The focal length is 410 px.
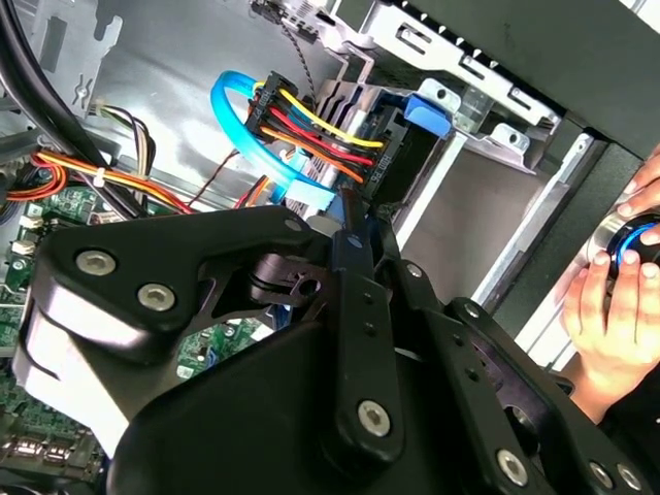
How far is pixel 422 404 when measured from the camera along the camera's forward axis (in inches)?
3.15

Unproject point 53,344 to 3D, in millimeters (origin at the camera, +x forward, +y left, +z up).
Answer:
(71, 48, -18)

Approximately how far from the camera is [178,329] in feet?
0.23

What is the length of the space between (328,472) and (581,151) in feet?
0.51

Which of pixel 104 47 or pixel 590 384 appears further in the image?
pixel 590 384

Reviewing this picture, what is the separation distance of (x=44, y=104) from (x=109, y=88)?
0.370ft

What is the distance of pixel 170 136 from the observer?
289 mm

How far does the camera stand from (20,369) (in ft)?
0.26

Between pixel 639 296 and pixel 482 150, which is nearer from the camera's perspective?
pixel 482 150

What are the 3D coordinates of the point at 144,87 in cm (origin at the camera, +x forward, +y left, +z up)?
(27.4, 12.4, 10.7)

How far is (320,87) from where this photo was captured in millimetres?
288

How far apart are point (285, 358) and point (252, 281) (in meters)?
0.04

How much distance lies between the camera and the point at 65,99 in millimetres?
217

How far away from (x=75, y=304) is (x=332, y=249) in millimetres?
67

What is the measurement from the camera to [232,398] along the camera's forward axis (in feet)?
0.21

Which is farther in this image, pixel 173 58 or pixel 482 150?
pixel 173 58

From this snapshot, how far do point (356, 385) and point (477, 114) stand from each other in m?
0.13

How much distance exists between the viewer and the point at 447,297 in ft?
0.75

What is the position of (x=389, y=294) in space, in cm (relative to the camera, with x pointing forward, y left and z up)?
(12.0, -1.8, -1.4)

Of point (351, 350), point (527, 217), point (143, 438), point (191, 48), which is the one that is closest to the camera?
point (143, 438)

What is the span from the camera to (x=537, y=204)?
16.3cm

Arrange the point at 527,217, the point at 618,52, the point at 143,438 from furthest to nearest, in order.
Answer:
the point at 527,217 → the point at 618,52 → the point at 143,438

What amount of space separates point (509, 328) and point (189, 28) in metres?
0.26
